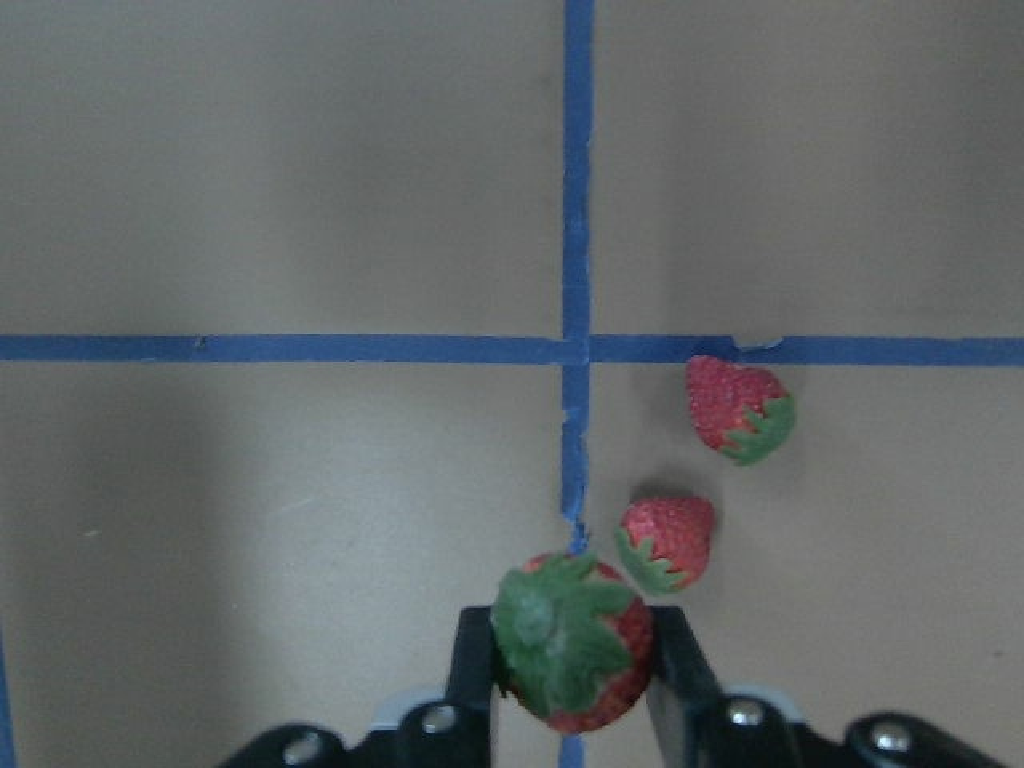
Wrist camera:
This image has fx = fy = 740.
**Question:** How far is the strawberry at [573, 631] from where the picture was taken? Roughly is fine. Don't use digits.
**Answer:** one hundred thirty millimetres

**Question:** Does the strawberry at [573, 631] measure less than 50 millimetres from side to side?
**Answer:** yes

